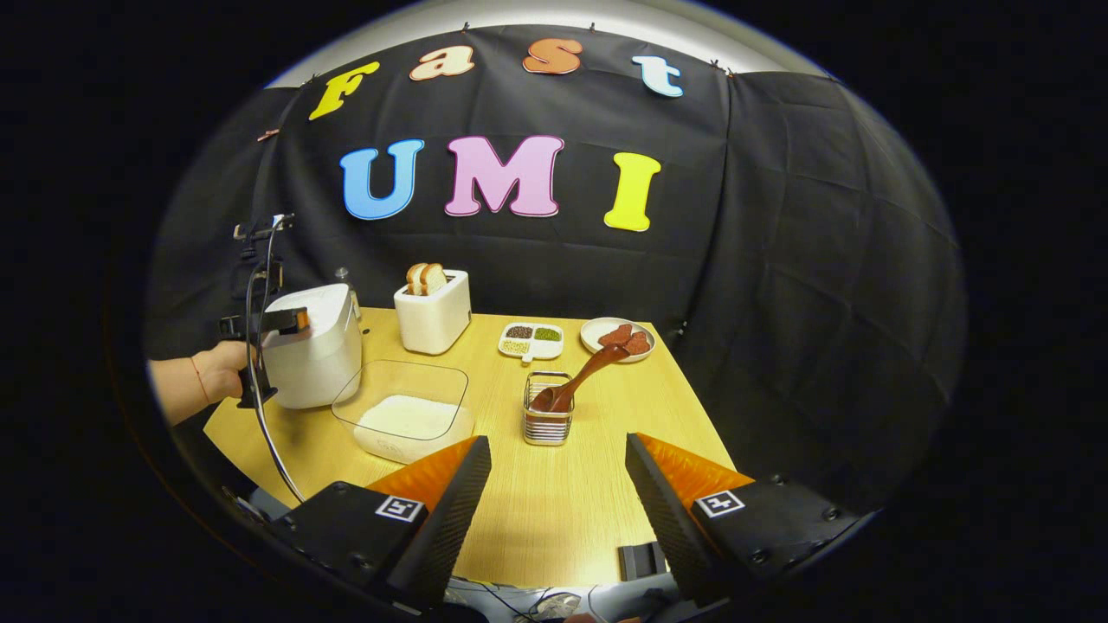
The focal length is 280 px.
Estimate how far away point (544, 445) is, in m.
0.412
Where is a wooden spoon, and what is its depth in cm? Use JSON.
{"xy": [582, 379], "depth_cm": 38.8}
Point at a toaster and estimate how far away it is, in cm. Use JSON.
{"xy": [433, 306], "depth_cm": 57.0}
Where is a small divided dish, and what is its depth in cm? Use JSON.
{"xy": [530, 340], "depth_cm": 69.5}
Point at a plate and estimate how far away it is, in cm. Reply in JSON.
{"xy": [592, 334], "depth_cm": 74.5}
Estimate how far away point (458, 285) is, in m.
0.659
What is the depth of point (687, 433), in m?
0.441
